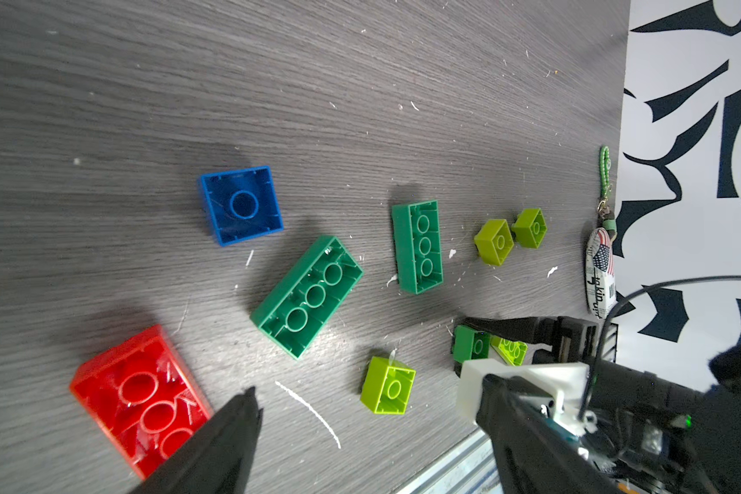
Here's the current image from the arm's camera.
> Nearer to camera: the blue brick at pixel (241, 205), or the lime square brick at pixel (387, 385)?
a: the lime square brick b: the blue brick
b
> will need to grip the lego at pixel (308, 297), how wide is it
a: 35 mm b: 17 mm
a
> Which one is more distant from the lens: the red brick at pixel (140, 403) or the lego at pixel (308, 297)?
a: the red brick b: the lego
b
> Can you estimate how long the lego at pixel (308, 297) is?
a: 63 mm b: 115 mm c: 35 mm d: 19 mm
a
